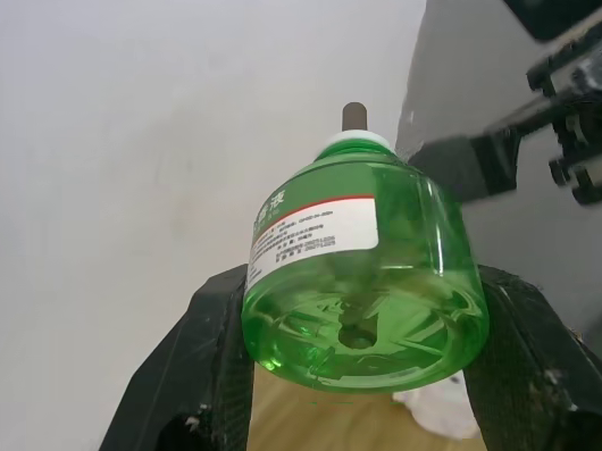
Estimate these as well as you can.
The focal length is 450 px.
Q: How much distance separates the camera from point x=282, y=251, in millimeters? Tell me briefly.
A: I'd say 72mm.
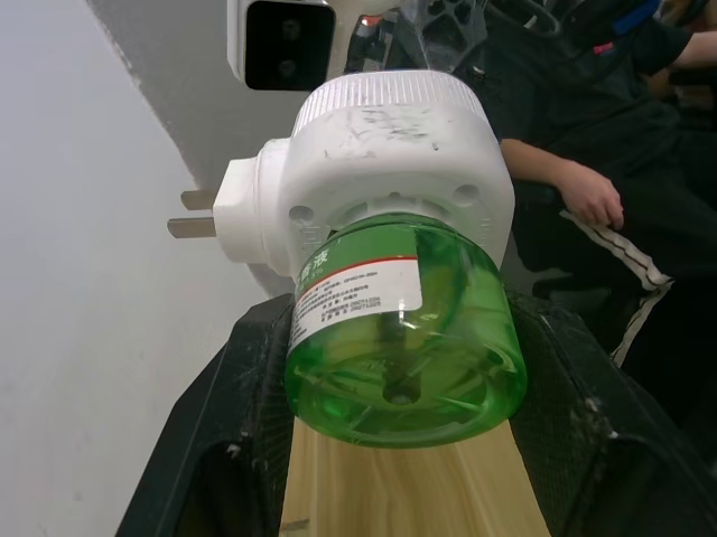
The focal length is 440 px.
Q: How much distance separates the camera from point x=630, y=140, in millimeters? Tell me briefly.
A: I'd say 868mm.
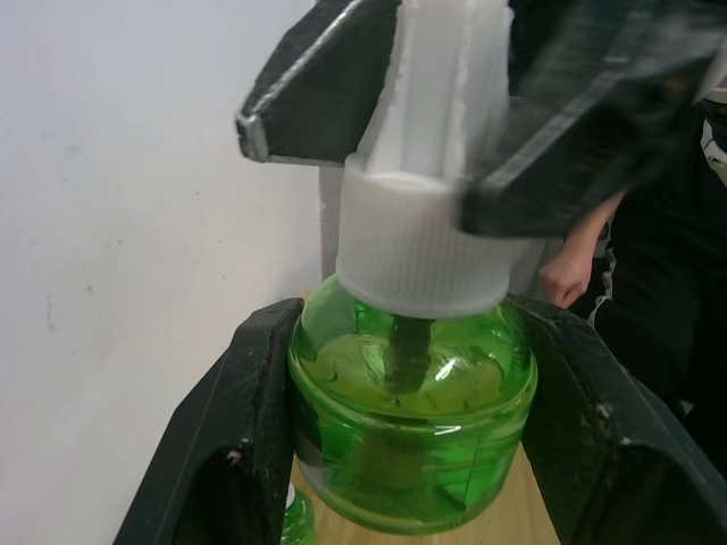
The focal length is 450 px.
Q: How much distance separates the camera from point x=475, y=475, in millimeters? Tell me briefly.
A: I'd say 70mm.
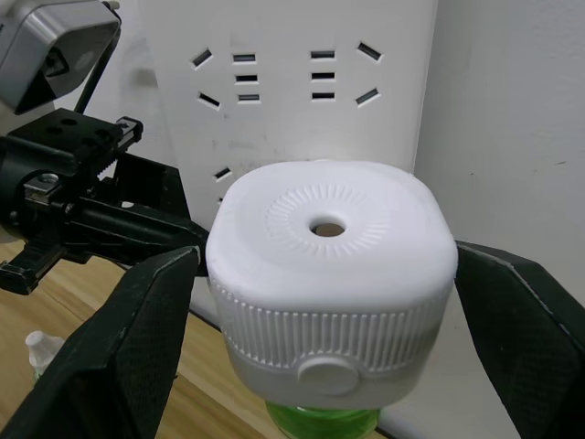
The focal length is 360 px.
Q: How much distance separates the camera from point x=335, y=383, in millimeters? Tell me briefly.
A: I'd say 75mm.
